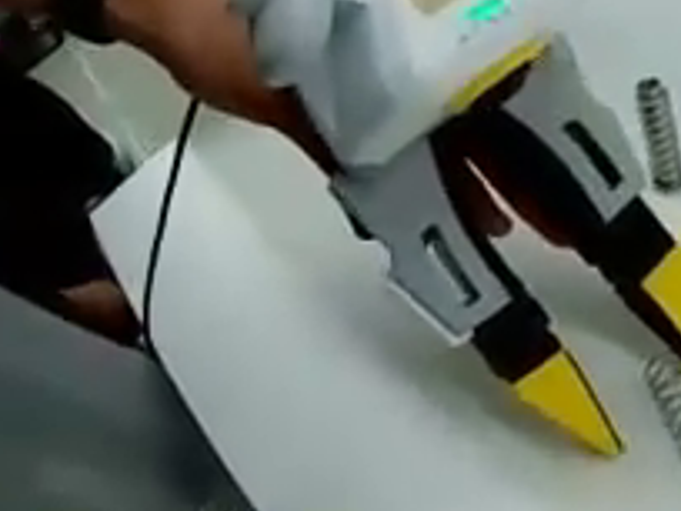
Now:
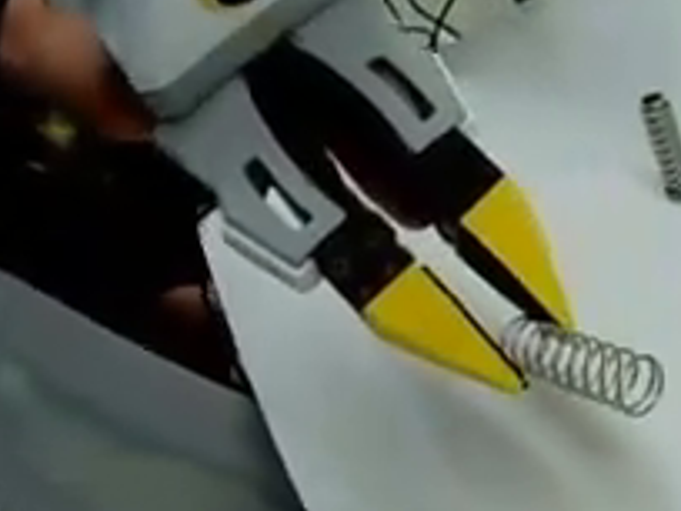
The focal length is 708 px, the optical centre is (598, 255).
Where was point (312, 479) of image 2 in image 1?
[216, 419]
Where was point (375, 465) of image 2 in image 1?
[272, 398]
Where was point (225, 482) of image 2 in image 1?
[136, 433]
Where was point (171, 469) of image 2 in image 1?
[87, 423]
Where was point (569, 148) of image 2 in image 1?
hidden
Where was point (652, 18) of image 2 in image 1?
out of view
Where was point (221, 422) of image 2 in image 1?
[129, 381]
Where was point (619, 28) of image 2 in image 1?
hidden
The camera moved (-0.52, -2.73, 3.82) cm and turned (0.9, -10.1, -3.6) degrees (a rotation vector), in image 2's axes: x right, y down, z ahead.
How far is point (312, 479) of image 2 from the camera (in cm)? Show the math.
Match in image 1: (216, 419)
Lens distortion: too large to triangulate
Depth by eye ≈ 29.6 cm
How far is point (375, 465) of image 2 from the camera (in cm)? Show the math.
Match in image 1: (272, 398)
Lens distortion: too large to triangulate
Depth by eye ≈ 29.1 cm
